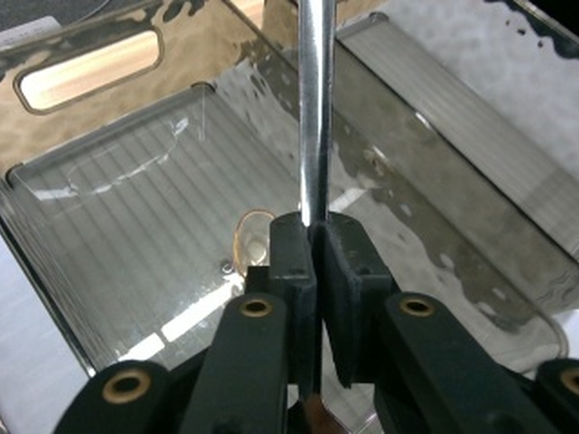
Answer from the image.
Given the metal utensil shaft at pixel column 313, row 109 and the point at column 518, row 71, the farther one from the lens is the point at column 518, row 71.
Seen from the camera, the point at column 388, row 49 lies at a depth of 34.3 centimeters.
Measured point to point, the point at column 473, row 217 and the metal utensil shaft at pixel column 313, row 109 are 15.7 centimeters apart.
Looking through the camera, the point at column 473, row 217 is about 21.1 centimeters away.
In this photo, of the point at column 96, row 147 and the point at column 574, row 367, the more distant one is the point at column 96, row 147.
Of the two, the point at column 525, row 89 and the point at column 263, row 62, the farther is the point at column 525, row 89.
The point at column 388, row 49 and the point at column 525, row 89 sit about 11.4 centimeters from each other.
